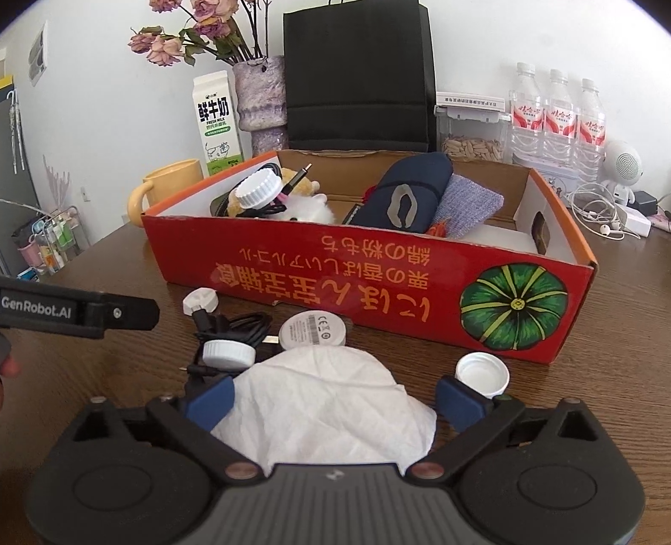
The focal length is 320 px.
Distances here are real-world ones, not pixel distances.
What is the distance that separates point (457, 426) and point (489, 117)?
0.43 meters

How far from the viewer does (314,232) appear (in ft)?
0.56

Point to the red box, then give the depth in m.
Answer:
(378,290), 0.177 m

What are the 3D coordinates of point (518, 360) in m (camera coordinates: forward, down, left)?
(0.162, 0.050, -0.110)

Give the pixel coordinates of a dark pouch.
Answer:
(410, 196)

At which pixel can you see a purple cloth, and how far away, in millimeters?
[466,207], 225 millimeters

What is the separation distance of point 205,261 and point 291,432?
0.16 m

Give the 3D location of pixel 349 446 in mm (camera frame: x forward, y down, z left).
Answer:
(107, 66, -5)

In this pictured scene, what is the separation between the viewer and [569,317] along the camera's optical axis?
133mm

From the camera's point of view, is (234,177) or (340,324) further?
(234,177)

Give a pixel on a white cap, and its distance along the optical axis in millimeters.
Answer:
[228, 354], 155 millimeters

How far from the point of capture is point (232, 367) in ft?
0.52

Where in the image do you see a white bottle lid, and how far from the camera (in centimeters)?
(258, 188), 24.0 centimeters

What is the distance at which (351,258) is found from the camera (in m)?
0.17

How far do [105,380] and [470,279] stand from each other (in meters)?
0.24

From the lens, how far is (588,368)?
147mm

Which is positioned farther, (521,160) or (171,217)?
(521,160)

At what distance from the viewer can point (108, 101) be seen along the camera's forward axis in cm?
83.8

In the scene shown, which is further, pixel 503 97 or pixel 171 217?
pixel 503 97

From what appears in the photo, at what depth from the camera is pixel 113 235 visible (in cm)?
43.5

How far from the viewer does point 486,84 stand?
44.8cm

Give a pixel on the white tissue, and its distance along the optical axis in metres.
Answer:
(332,400), 0.122 metres

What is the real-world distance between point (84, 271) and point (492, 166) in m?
0.53
